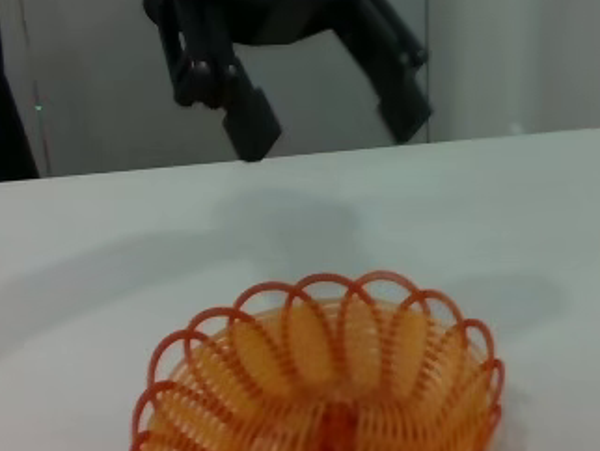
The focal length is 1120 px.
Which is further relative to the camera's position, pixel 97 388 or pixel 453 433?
pixel 97 388

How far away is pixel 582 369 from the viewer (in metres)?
0.554

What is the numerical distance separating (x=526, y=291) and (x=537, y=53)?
2.433ft

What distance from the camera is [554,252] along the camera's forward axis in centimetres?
67.2

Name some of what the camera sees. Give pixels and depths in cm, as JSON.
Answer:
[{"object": "table", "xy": [47, 330], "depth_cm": 60.4}]

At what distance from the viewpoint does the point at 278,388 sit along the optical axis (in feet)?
1.698

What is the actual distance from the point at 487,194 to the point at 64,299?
28.7 cm

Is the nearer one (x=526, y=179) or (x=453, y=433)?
(x=453, y=433)

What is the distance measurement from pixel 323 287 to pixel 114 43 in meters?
1.235

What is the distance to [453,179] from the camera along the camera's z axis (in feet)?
2.551

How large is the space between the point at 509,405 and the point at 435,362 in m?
0.055

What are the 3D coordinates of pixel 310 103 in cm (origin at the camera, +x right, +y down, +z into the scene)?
(1.7, -20.9, 193.0)

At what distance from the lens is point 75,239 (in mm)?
703

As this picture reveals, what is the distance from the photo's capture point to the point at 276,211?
2.408 ft

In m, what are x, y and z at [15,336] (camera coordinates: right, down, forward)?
(-0.146, 0.057, 0.601)

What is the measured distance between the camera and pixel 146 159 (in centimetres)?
188.6

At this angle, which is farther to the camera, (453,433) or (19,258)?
(19,258)

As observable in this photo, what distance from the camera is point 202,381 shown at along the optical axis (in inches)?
19.69
